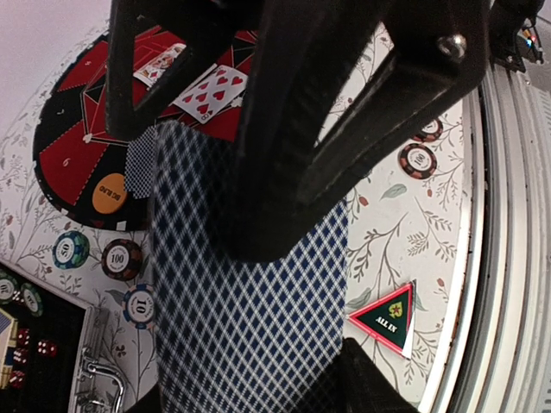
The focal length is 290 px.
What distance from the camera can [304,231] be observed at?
0.06 meters

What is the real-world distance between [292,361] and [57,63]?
0.66 metres

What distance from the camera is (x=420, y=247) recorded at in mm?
241

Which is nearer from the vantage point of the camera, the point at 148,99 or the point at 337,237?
the point at 337,237

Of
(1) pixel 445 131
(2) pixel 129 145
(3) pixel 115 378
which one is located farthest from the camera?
(2) pixel 129 145

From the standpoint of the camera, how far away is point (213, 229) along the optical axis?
0.06 m

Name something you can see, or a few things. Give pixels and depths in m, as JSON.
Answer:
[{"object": "orange button", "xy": [109, 193], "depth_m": 0.287}, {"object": "red-black triangle", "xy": [389, 318], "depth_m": 0.217}, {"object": "round mat", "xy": [72, 159], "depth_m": 0.317}]

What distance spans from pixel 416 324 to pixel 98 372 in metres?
0.28

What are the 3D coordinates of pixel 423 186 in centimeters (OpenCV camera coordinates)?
(14.5, -1.9, 26.4)

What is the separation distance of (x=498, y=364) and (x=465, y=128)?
0.885 ft

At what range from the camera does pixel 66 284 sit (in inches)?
10.01

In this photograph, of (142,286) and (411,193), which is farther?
(411,193)

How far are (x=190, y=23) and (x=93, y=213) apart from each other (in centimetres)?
25.1

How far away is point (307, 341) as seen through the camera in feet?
0.25

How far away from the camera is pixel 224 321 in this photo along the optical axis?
6.4cm

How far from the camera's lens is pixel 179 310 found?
5.7 centimetres

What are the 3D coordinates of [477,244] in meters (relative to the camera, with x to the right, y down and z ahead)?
(0.207, 0.040, 0.252)

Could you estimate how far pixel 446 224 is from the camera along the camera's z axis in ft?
0.81
